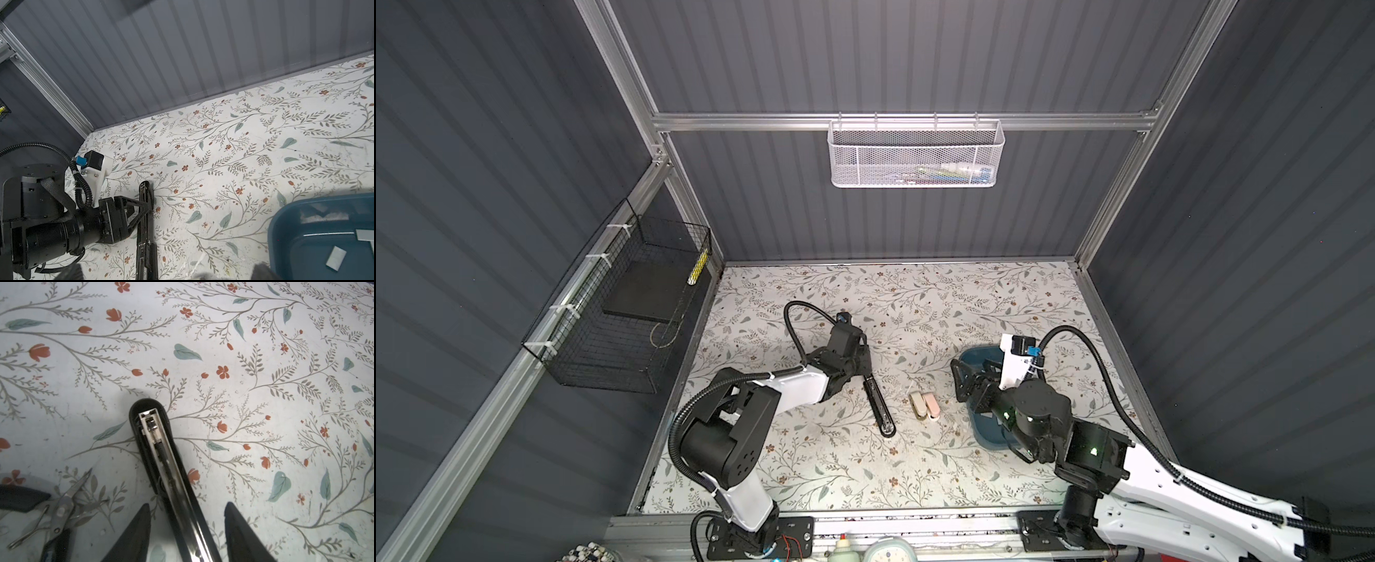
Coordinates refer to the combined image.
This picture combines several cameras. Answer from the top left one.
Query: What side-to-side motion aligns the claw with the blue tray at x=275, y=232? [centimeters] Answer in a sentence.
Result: Relative to the jaws, the side-to-side position of the blue tray at x=275, y=232 is 14.0 centimeters right.
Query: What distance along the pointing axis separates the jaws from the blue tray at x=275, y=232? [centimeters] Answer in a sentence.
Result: Moving straight along its axis, the tool tip reaches the level of the blue tray at x=275, y=232 after 13.0 centimeters.
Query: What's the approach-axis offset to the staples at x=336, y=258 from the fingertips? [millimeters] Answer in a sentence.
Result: Along the gripper's pointing direction, the staples at x=336, y=258 lies ahead of the fingertips by 112 millimeters.
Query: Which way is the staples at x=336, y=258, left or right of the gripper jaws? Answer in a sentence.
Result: With respect to the fingers, the staples at x=336, y=258 is located on the right.
